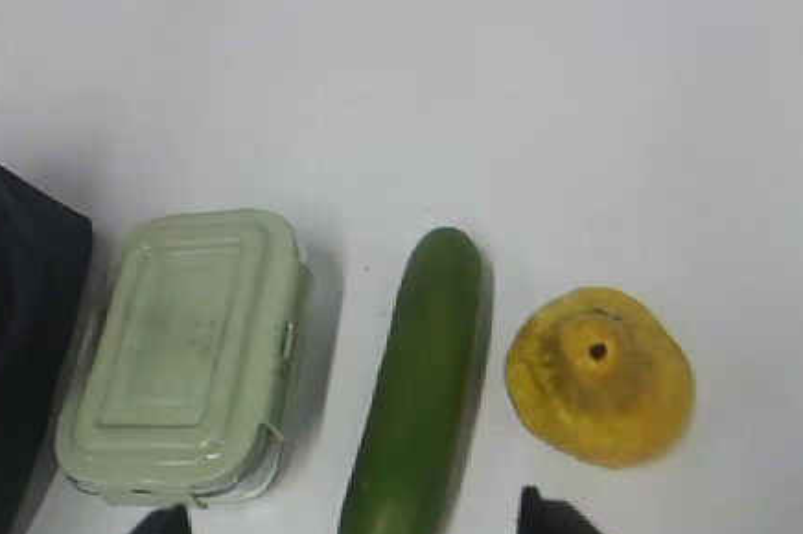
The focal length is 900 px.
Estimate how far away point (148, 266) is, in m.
0.441
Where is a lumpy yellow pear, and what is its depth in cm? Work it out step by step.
Position in the image: (601, 382)
Edges: (539, 309), (659, 454)
Apparent span = √((659 − 539)² + (454 − 309)²) = 188 px
Real span ≈ 7.3 cm
Distance = focal length × real span ÷ apparent span = 900 × 7.3 ÷ 188 = 34.9 cm
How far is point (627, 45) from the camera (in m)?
0.488
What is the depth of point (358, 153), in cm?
51.3
